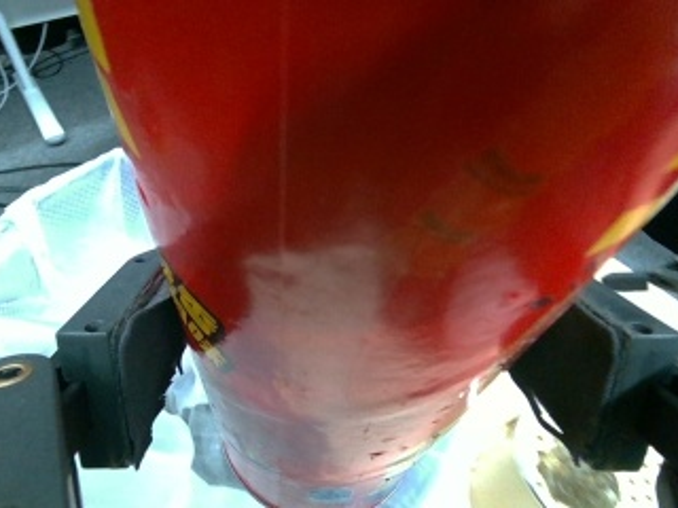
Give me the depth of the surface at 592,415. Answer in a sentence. The surface at 592,415 lies at roughly 8.0 centimetres from the camera.
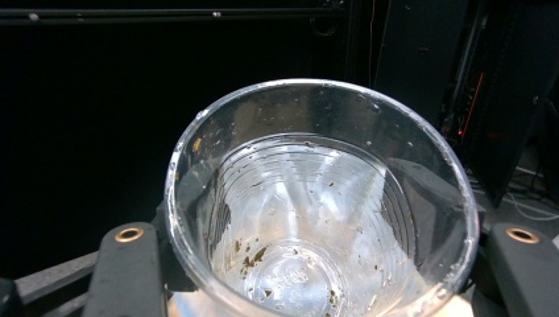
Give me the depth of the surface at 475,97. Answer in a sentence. The surface at 475,97 lies at roughly 183.6 centimetres from the camera.
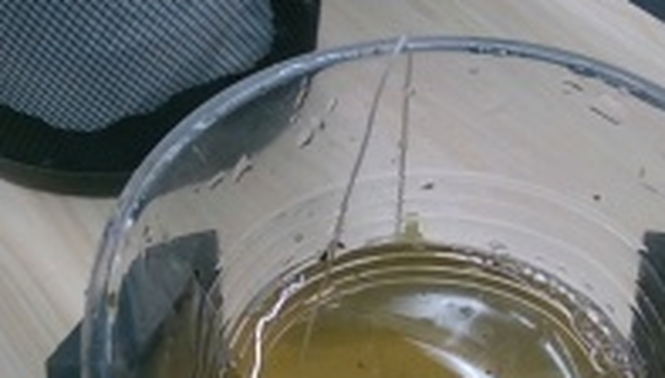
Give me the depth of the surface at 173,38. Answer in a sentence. The surface at 173,38 lies at roughly 30.4 centimetres from the camera.
